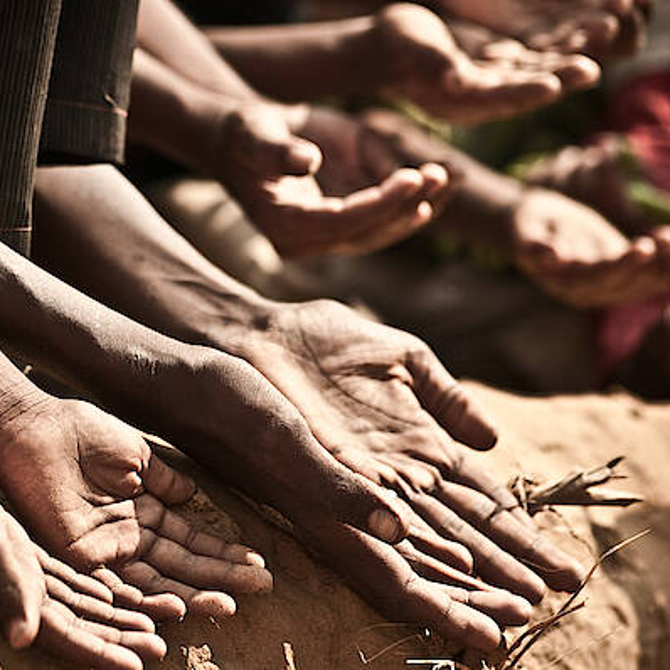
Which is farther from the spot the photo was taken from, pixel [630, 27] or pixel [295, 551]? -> pixel [630, 27]
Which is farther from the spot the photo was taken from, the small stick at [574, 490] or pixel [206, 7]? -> pixel [206, 7]
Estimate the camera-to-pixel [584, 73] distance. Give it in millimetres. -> 880
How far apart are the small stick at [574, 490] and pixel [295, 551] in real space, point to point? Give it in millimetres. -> 137
